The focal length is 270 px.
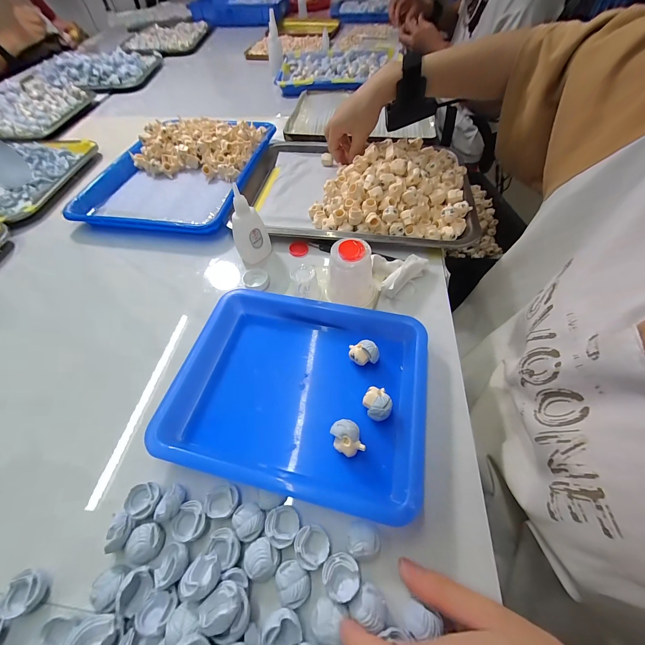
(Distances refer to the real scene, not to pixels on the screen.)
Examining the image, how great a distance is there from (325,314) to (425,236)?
18.1 centimetres

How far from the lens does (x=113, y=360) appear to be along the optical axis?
0.951 ft

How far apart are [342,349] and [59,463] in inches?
10.72

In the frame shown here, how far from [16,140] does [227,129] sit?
0.46m

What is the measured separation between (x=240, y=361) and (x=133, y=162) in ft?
1.51

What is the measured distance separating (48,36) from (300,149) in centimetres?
102.5

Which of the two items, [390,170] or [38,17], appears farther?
[38,17]

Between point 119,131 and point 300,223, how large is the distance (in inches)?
24.50

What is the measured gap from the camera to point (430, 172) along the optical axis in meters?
0.39

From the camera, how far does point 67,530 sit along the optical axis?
0.693 ft

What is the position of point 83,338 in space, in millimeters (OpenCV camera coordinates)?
(-266, 18, 303)

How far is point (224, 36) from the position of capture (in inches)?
39.95

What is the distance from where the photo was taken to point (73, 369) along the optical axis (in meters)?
0.28

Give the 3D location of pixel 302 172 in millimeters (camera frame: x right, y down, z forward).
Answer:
(-36, -266, 481)

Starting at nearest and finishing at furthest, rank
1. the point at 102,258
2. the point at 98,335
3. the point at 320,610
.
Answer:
1. the point at 320,610
2. the point at 98,335
3. the point at 102,258

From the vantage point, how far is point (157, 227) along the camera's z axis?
14.88 inches

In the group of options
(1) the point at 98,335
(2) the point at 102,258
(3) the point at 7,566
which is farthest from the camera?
(2) the point at 102,258

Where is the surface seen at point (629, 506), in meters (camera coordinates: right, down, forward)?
(0.168, 0.101, 0.149)

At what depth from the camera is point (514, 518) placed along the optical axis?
0.25 metres

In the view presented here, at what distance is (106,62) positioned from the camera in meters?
0.71

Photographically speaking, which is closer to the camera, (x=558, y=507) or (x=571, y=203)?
(x=558, y=507)

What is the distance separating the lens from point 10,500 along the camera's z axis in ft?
0.73

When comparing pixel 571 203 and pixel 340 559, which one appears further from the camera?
pixel 571 203
